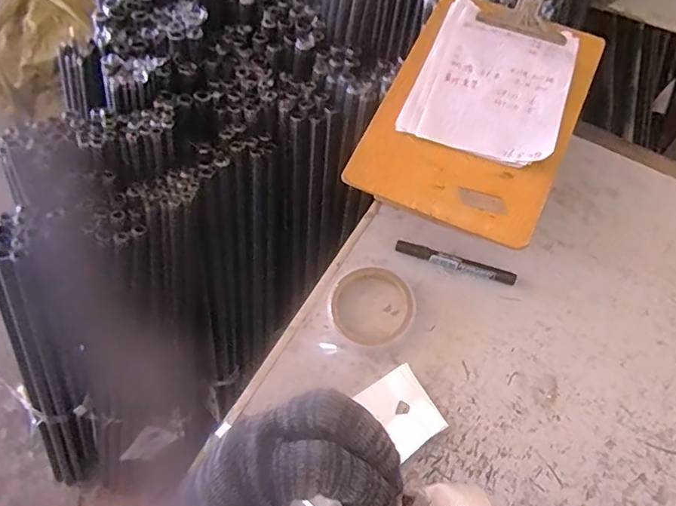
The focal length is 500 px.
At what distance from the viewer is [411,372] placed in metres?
0.520

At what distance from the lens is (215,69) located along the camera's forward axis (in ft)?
2.762

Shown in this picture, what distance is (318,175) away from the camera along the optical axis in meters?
0.858

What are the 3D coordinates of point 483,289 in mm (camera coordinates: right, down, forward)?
(166, 43, 559)

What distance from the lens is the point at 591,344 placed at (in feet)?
1.720

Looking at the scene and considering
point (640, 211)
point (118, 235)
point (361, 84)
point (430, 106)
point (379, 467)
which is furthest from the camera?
point (361, 84)

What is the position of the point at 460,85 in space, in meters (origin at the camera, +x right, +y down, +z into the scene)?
(0.130, -0.173, 0.542)

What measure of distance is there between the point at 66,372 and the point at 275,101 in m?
0.583

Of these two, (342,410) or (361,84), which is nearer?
(342,410)

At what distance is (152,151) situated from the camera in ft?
2.415

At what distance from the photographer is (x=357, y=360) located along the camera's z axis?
534 mm

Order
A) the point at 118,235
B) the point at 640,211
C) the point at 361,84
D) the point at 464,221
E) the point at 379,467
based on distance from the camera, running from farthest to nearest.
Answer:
the point at 361,84 > the point at 118,235 > the point at 640,211 > the point at 464,221 > the point at 379,467

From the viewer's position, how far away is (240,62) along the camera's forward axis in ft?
2.740

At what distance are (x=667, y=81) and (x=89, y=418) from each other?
1.356 meters

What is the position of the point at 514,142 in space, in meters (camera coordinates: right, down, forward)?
(0.178, -0.109, 0.507)

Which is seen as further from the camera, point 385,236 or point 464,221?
point 385,236

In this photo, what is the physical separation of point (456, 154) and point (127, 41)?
0.568m

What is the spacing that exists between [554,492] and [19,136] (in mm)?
795

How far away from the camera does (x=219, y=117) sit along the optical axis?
2.630ft

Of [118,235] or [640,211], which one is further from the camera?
[118,235]

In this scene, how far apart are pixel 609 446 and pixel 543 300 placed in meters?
0.166

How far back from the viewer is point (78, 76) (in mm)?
811

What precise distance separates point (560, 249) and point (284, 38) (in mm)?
532
